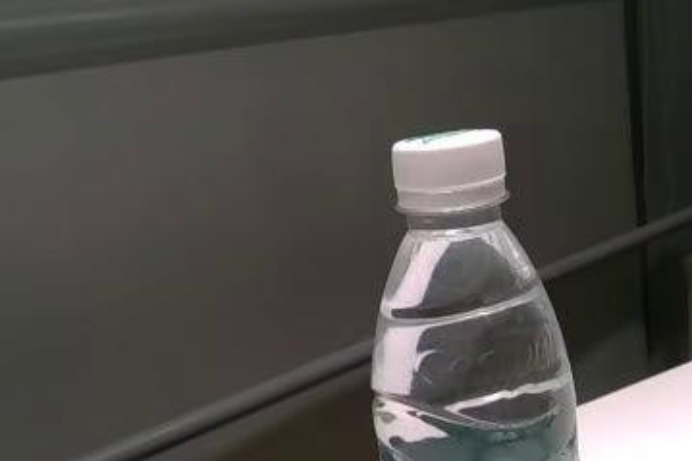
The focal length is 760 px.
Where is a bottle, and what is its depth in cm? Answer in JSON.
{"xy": [475, 404], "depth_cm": 22.0}
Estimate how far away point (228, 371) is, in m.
0.922
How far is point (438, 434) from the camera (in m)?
0.223
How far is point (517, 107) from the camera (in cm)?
111.4
